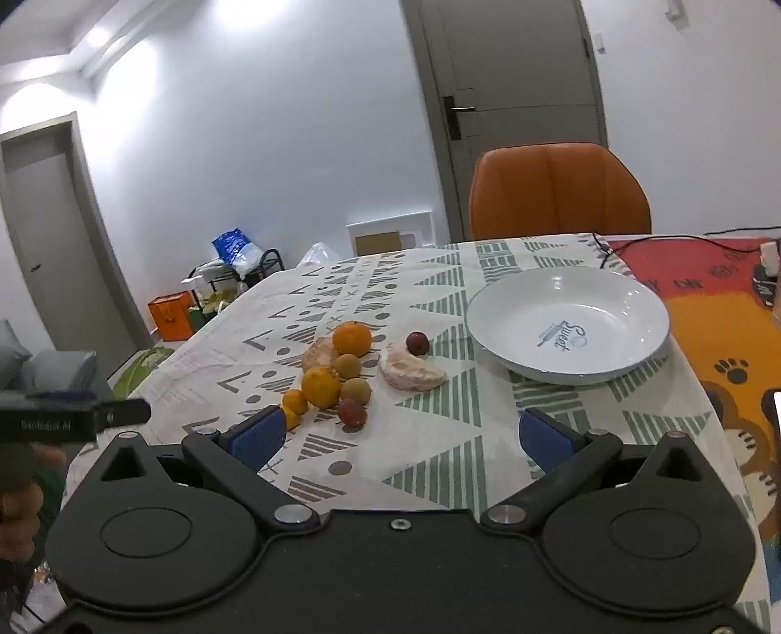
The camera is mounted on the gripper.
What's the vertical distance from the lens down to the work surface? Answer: 21.0 cm
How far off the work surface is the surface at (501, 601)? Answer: 15.9 cm
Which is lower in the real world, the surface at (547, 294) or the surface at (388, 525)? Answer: the surface at (547, 294)
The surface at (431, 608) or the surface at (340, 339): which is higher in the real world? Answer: the surface at (431, 608)
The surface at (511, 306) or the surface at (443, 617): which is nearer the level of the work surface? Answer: the surface at (511, 306)
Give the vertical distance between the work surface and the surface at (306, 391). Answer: 1.9 cm
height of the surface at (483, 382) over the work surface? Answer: 0.0 cm
